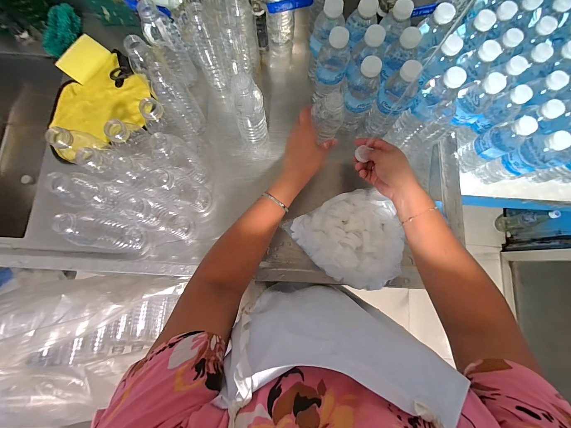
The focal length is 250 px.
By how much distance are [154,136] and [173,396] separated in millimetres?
338

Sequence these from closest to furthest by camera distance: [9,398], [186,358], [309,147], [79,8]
[186,358] → [309,147] → [9,398] → [79,8]

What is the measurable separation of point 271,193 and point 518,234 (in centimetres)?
158.1

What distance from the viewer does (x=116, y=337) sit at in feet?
2.570

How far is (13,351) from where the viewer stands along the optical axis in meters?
0.529

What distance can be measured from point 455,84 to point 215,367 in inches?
20.15

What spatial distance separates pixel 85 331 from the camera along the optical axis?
0.684 metres

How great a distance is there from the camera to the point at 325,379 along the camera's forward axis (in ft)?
0.710

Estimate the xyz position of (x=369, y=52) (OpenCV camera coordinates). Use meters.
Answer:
(0.146, -0.280, 0.433)

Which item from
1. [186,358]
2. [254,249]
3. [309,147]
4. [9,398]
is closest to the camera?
[186,358]

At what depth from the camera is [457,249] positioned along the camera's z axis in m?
0.350

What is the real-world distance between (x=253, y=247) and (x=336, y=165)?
1.004 ft

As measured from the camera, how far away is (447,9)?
415 mm

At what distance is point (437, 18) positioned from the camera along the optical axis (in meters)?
0.422

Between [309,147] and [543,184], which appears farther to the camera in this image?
[543,184]

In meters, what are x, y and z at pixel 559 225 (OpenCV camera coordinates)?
(1.220, 0.051, 1.117)

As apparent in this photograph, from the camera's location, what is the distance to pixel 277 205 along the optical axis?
1.311 feet

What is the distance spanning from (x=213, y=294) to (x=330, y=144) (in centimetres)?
31.9

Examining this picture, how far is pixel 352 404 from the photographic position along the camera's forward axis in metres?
0.200

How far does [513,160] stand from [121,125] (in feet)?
2.294

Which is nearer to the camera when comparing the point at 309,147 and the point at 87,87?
the point at 309,147

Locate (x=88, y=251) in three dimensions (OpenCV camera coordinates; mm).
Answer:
(-392, 75, 498)

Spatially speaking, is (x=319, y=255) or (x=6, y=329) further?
(x=6, y=329)
